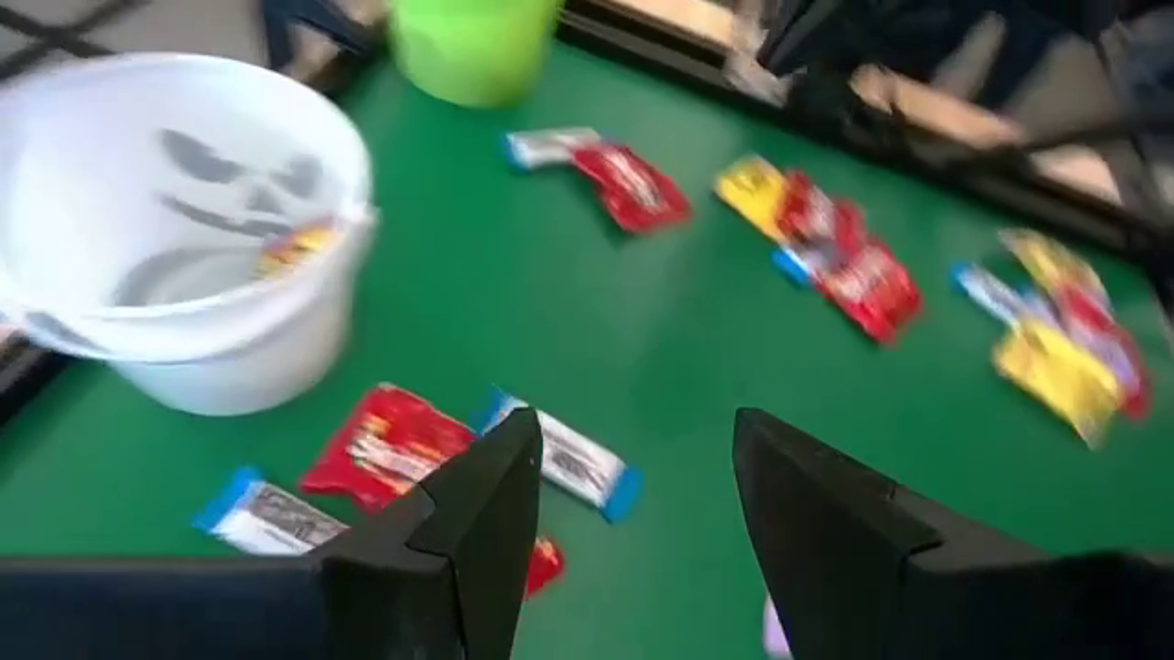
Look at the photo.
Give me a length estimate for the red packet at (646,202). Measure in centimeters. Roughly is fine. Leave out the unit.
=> 9
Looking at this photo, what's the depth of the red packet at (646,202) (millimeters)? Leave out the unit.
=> 446
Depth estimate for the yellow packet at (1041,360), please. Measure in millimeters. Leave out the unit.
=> 447
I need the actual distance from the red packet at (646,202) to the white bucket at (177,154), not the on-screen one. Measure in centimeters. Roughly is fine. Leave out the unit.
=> 29
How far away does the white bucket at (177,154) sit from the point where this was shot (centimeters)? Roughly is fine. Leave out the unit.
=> 30
